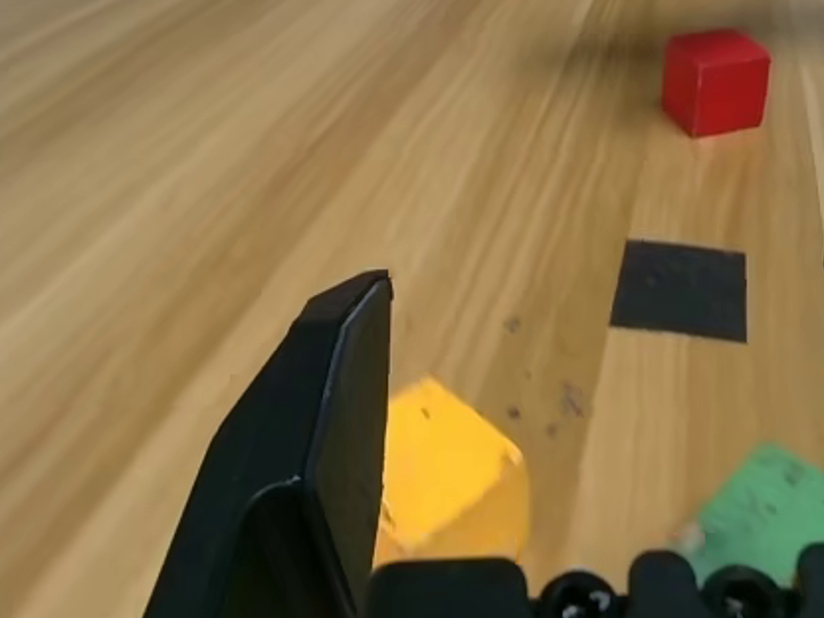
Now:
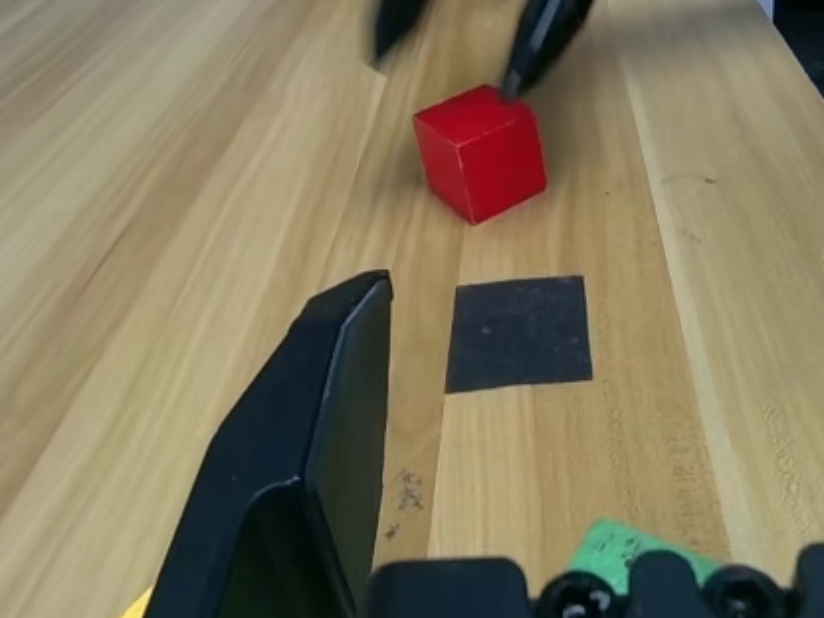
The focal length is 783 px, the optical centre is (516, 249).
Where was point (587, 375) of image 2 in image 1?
[741, 338]
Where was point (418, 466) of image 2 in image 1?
[581, 381]
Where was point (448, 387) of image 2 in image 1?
[613, 320]
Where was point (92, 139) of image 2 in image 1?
[300, 49]
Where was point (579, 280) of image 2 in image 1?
[741, 256]
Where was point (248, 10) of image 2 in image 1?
out of view
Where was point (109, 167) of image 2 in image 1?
[315, 76]
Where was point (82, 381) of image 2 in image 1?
[287, 250]
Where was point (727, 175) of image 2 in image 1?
out of view
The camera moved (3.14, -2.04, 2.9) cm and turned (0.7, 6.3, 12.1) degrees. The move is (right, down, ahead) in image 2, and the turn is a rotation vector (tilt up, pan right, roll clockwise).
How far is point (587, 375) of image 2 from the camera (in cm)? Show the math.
Match in image 1: (741, 338)
Lens distortion: small
With the camera's turn undone = (741, 338) rotated by (-0.7, -6.3, -12.1) degrees = (665, 306)
Parallax in x = 665 - 587 = 78 px
Pixels from centre = 665 - 516 = 149 px
Depth = (focal length * move right - pixels from centre * move ahead) / parallax = (783 * 3.14 - 149 * 2.9) / 78 = (2458.62 - 432.1) / 78 = 2026.52 / 78 = 26.0 cm
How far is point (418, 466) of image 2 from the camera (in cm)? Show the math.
Match in image 1: (581, 381)
Lens distortion: small
With the camera's turn undone = (581, 381) rotated by (-0.7, -6.3, -12.1) degrees = (523, 383)
Parallax in x = 523 - 418 = 105 px
Pixels from centre = 523 - 516 = 7 px
Depth = (focal length * move right - pixels from centre * move ahead) / parallax = (783 * 3.14 - 7 * 2.9) / 105 = (2458.62 - 20.3) / 105 = 2438.32 / 105 = 23.2 cm
